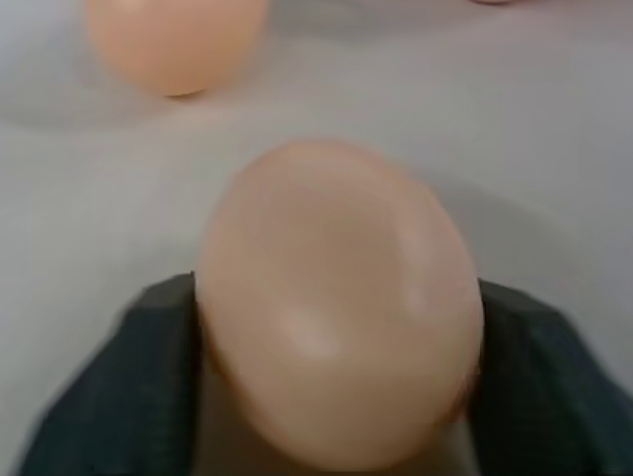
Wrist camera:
Would you mind estimating how wide the egg is?
1.6 inches
Need depth of the egg from the camera.
3.1 inches
